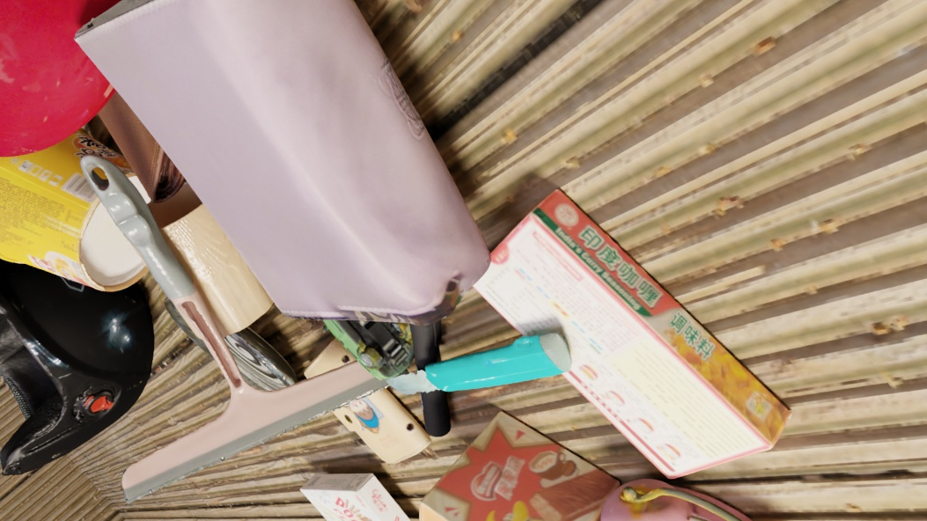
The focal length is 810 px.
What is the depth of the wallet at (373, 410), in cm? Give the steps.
Edge pixels: (315, 357), (418, 454)
Actual size parallel to the image plane ≈ 12.0 cm
Size in the image = √((418 - 315)² + (454 - 357)²) = 141 px
Depth = focal length · actual size / size in the image = 810 · 12.0 / 141 = 68.9 cm
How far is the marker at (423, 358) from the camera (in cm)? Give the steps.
Edge pixels: (425, 325), (438, 437)
Actual size parallel to the image plane ≈ 8.0 cm
Size in the image = √((438 - 425)² + (437 - 325)²) = 113 px
Depth = focal length · actual size / size in the image = 810 · 8.0 / 113 = 57.3 cm
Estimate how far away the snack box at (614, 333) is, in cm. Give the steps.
Edge pixels: (515, 227), (748, 456)
Actual size parallel to the image plane ≈ 16.7 cm
Size in the image = √((748 - 515)² + (456 - 227)²) = 327 px
Depth = focal length · actual size / size in the image = 810 · 16.7 / 327 = 41.4 cm
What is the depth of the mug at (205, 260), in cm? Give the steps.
Edge pixels: (175, 196), (251, 324)
Actual size parallel to the image plane ≈ 12.1 cm
Size in the image = √((251 - 175)² + (324 - 196)²) = 149 px
Depth = focal length · actual size / size in the image = 810 · 12.1 / 149 = 65.8 cm
